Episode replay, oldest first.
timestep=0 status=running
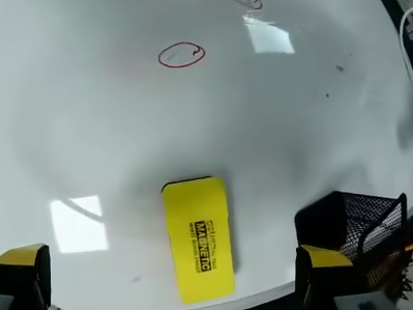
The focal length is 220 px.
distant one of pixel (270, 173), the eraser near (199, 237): Pixel (270, 173).
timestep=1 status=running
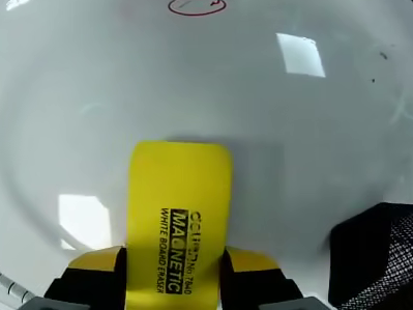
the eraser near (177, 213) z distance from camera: 93 mm.
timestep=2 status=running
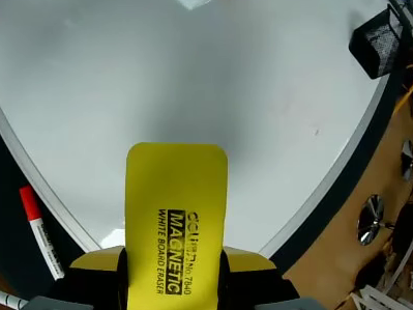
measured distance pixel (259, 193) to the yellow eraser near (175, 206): 150 mm.
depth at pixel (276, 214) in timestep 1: 131 mm.
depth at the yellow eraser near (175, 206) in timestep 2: 91 mm.
